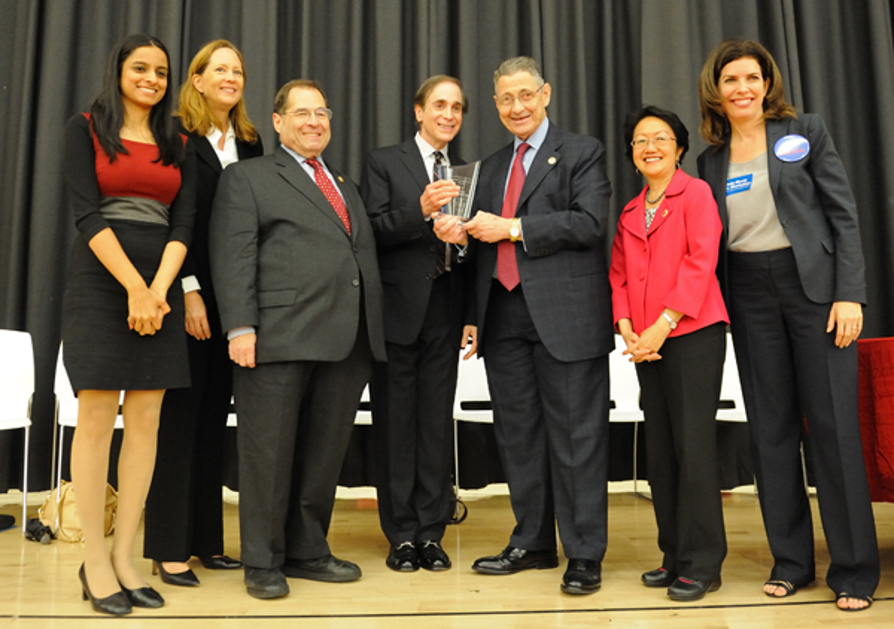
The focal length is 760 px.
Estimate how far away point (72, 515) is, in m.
3.289
